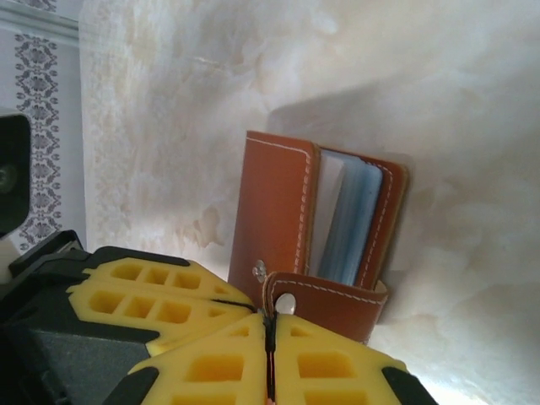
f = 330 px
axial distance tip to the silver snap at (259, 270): 0.036 meters
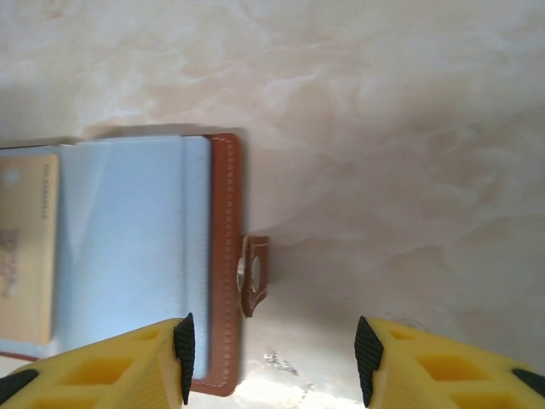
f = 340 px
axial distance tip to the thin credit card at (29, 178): 0.077 meters
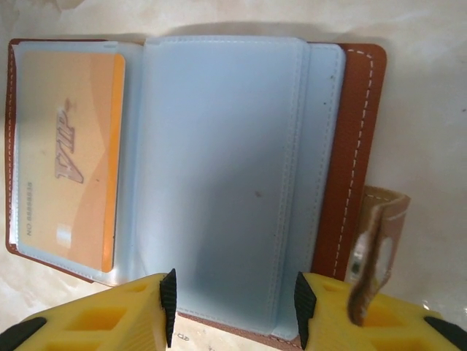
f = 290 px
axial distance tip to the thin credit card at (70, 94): 0.048 meters
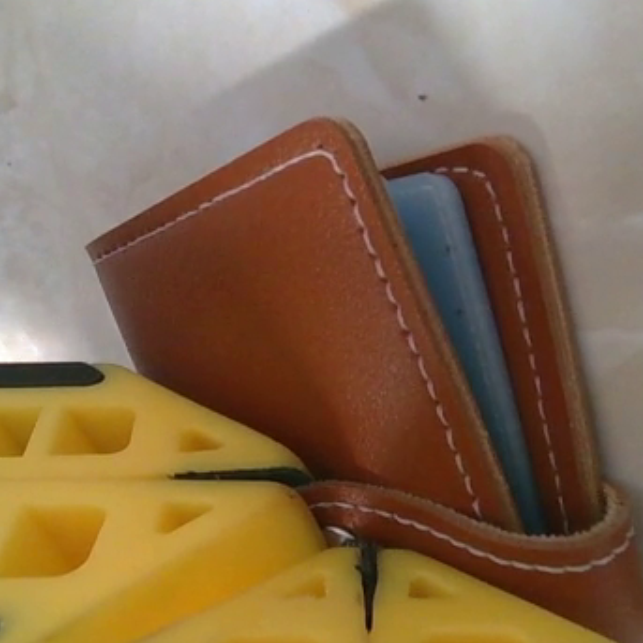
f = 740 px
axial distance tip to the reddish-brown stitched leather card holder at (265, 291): 0.014 meters
